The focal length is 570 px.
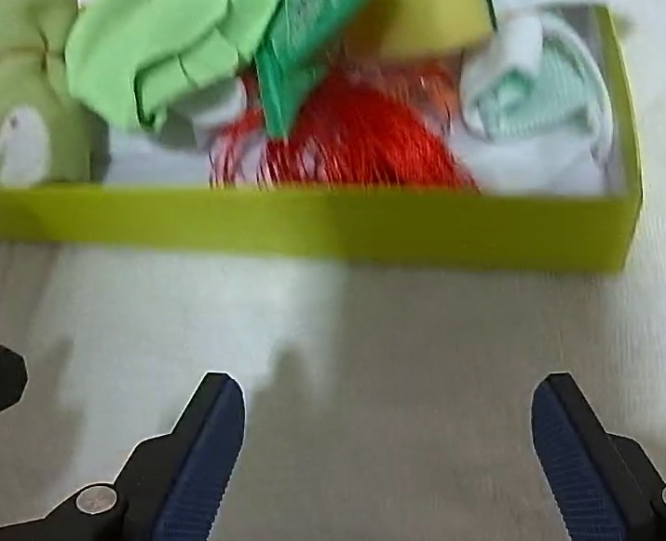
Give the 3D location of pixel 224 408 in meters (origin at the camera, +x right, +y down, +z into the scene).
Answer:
(-0.021, 0.026, 0.106)

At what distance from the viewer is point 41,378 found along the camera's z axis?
0.180m

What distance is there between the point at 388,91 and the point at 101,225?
0.364 feet

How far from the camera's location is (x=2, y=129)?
19.5 centimetres

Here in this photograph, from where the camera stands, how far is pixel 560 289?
0.155m

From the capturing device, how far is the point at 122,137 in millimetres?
223

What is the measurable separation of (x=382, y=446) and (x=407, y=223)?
5.9 cm

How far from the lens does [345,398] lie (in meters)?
0.152

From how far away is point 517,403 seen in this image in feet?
0.455

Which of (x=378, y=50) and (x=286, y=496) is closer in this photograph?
(x=286, y=496)

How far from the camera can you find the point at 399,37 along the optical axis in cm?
16.9

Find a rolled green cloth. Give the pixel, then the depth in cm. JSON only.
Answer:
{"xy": [29, 53], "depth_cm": 19.8}

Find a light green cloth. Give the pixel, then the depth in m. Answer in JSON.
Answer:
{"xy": [164, 34], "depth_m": 0.188}

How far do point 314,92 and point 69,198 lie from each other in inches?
3.60

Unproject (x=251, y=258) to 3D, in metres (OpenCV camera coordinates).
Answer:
(-0.027, -0.004, 0.189)

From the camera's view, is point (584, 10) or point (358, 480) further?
point (584, 10)

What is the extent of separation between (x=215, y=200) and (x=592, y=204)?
0.103m

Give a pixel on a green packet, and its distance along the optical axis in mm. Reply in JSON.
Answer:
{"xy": [327, 6], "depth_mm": 157}

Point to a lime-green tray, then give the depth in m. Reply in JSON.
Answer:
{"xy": [294, 221], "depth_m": 0.162}

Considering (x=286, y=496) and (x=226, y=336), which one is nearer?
(x=286, y=496)

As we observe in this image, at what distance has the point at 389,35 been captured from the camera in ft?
0.556
